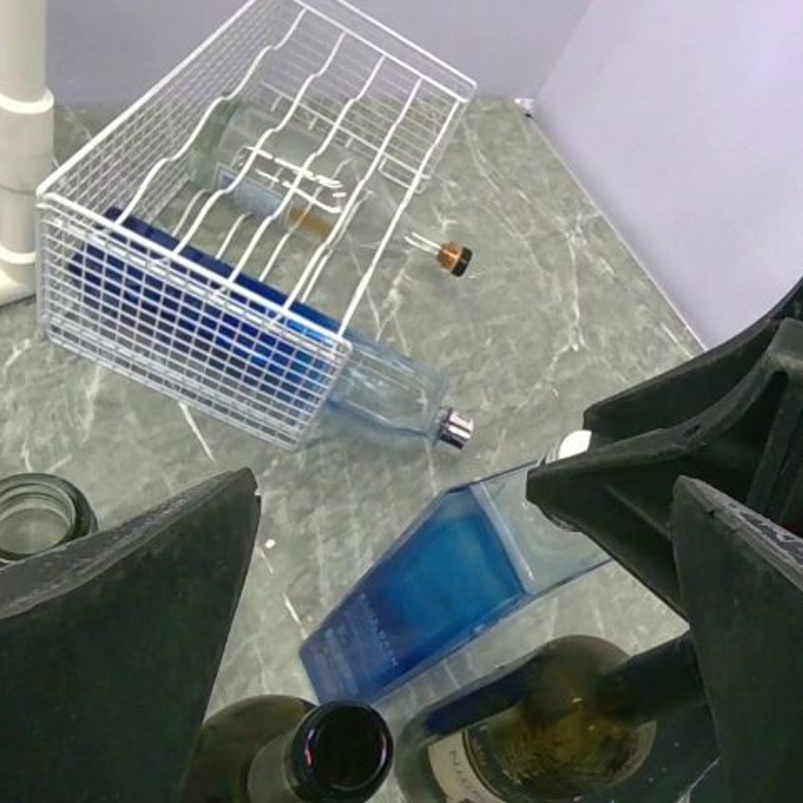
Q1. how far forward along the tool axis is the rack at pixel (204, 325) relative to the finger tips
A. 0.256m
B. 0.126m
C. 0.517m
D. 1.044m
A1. A. 0.256m

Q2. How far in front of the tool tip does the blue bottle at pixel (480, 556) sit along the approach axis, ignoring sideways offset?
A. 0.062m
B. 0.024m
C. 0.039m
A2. A. 0.062m

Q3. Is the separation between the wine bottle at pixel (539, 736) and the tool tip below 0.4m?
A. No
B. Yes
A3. B. Yes

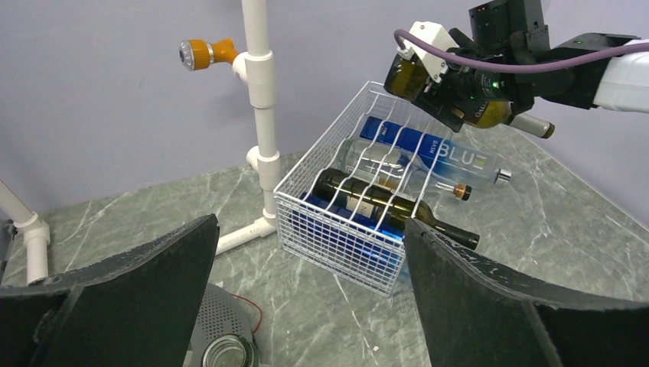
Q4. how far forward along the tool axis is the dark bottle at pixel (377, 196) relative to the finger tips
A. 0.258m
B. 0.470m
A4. A. 0.258m

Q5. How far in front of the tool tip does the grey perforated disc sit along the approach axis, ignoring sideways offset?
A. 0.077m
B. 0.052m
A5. B. 0.052m

